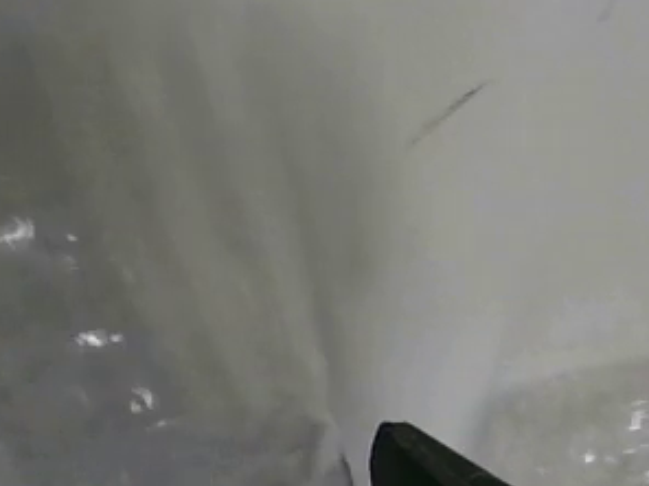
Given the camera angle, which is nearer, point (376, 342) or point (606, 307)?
point (376, 342)

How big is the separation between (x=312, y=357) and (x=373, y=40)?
0.061 meters

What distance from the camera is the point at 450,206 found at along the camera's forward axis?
0.546 ft

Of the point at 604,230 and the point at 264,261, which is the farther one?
the point at 604,230

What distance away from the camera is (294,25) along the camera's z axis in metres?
0.137

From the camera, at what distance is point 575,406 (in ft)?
0.690

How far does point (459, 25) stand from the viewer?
15.0 centimetres

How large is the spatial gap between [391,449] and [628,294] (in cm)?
8.5

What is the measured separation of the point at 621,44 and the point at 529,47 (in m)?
0.019

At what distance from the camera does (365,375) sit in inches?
6.99

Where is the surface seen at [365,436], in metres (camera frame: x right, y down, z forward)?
(0.009, 0.042, 0.186)

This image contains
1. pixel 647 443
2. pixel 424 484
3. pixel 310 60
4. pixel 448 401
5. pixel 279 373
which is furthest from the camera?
pixel 647 443

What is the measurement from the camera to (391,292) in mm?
170

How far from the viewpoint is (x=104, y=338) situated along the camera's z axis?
0.147m

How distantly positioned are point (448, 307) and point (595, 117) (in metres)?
0.044

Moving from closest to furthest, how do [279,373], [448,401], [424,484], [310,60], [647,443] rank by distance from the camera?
[424,484], [310,60], [279,373], [448,401], [647,443]

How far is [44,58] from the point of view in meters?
0.122

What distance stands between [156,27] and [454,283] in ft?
0.264

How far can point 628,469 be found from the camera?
0.764 ft

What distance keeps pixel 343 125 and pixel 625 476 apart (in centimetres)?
13.9

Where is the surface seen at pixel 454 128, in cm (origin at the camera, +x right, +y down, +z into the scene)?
(2.2, -2.0, 15.9)

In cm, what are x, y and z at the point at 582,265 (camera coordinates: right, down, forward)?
(5.2, 0.5, 18.9)
